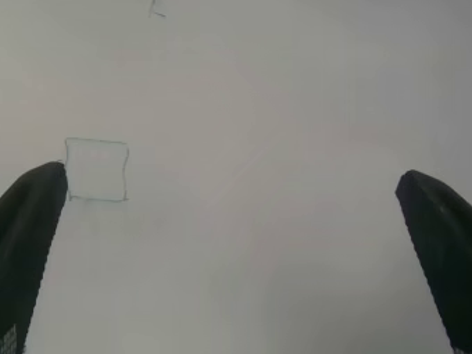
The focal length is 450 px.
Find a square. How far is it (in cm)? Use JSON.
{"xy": [96, 156], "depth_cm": 36.0}
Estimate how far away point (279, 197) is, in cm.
37.0
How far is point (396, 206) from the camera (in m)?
0.376
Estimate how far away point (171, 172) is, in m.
0.364
